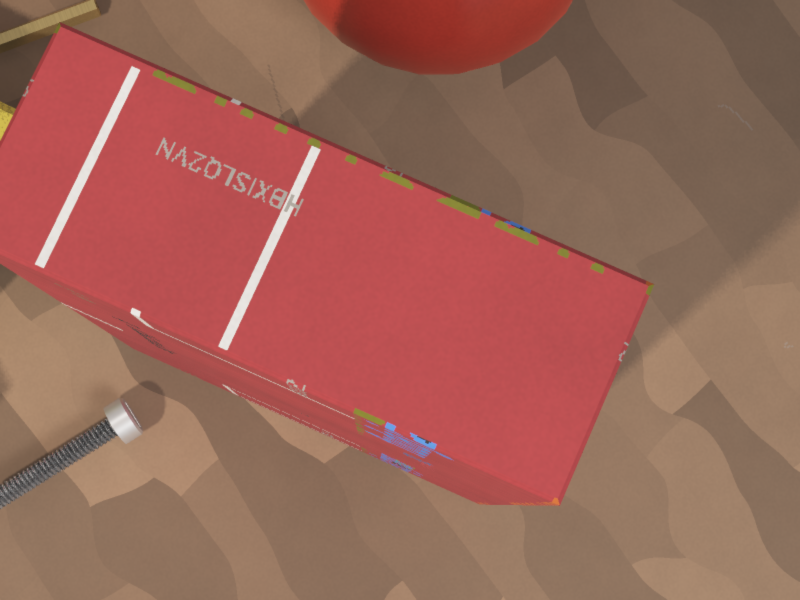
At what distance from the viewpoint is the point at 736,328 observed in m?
0.40

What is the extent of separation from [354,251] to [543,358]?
33 mm

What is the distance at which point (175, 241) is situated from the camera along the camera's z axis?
228 mm

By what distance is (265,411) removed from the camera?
0.40m

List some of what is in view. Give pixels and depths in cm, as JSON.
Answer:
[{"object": "bolt", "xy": [74, 450], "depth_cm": 38.8}]

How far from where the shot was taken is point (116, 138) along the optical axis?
230mm

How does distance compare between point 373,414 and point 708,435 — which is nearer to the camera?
point 373,414

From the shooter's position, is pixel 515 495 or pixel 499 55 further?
pixel 499 55

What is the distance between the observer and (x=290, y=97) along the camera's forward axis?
41.0cm

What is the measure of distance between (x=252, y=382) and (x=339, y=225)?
0.06 meters

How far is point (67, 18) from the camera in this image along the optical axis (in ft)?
1.33

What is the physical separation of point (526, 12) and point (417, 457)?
0.13 m

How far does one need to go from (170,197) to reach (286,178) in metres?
0.02

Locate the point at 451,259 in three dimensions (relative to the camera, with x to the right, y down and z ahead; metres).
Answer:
(0.008, -0.006, 0.228)

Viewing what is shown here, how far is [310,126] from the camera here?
409 millimetres

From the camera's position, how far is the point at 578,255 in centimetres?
22.9

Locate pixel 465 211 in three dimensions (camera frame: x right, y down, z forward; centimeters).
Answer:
(1.0, -1.4, 22.9)

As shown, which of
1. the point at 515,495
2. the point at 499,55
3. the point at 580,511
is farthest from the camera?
the point at 580,511
